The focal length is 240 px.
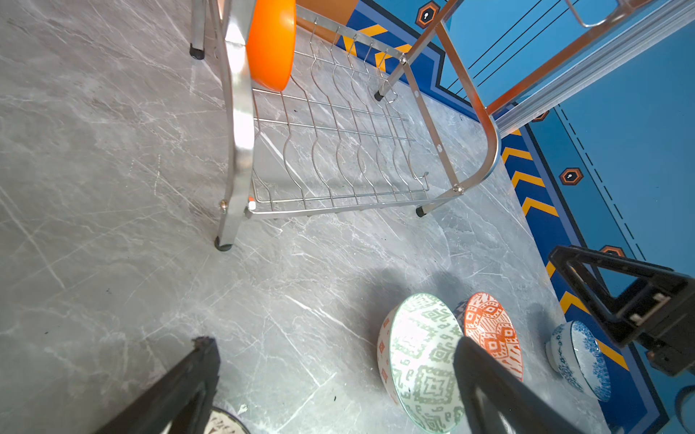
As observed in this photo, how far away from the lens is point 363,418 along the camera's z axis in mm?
251

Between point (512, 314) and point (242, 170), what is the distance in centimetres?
53.1

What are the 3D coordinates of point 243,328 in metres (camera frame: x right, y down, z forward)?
(-0.088, 0.099, 0.223)

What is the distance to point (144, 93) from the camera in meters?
0.252

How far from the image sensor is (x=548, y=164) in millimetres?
673

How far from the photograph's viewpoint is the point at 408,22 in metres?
0.484

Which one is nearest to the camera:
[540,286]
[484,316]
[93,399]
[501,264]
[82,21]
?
[93,399]

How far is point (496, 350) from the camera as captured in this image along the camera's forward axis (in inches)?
13.64

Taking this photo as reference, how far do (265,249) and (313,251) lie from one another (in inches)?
2.23

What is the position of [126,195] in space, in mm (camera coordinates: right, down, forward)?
(-186, -14, 213)

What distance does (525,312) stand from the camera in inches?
18.90

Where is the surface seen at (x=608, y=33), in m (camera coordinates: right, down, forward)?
(0.255, -0.158, 0.230)

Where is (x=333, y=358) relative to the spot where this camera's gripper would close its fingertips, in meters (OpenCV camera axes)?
(-0.005, 0.093, 0.162)

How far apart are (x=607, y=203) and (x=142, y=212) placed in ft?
2.888

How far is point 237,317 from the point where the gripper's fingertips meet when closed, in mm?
164

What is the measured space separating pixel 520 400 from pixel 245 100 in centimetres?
15.8

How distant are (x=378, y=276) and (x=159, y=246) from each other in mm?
242

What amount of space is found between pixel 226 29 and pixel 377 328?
29.9cm

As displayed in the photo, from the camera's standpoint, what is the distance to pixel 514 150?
74.6 cm

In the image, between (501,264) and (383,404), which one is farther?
(501,264)

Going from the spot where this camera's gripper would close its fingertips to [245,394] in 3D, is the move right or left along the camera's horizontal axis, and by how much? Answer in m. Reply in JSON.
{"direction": "left", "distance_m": 0.078}

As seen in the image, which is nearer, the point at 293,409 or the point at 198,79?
the point at 293,409

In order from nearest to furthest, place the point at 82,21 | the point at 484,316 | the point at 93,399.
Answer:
the point at 93,399, the point at 82,21, the point at 484,316

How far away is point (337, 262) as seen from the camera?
0.983 feet

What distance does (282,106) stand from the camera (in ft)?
1.125

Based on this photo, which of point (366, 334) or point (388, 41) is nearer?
point (366, 334)

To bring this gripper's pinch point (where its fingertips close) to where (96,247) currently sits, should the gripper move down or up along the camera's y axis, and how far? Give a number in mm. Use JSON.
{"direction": "up", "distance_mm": 25}
